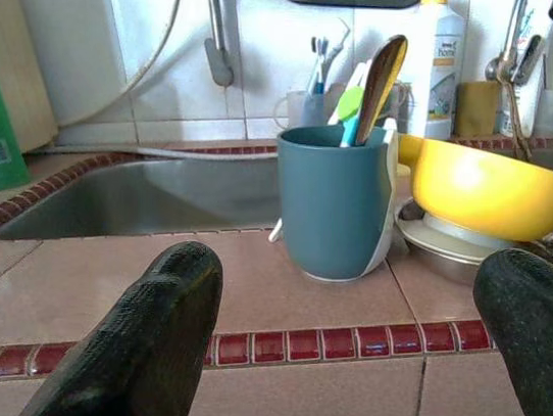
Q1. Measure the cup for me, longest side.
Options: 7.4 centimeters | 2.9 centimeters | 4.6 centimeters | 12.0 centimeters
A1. 12.0 centimeters

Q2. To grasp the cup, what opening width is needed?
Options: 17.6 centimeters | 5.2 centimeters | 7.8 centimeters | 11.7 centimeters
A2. 7.8 centimeters

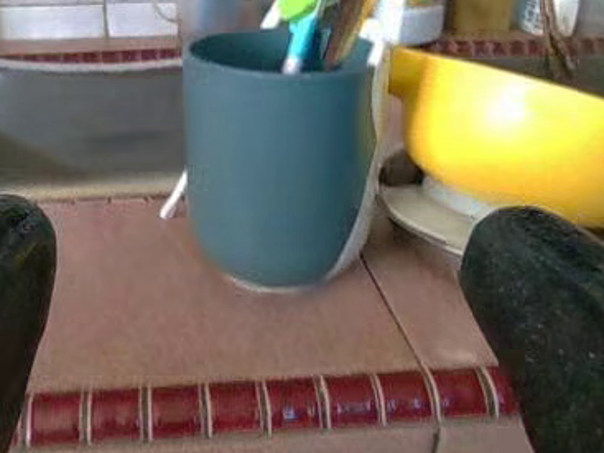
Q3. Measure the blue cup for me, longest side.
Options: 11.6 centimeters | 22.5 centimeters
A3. 11.6 centimeters

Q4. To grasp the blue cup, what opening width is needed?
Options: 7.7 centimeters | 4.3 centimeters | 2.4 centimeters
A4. 7.7 centimeters

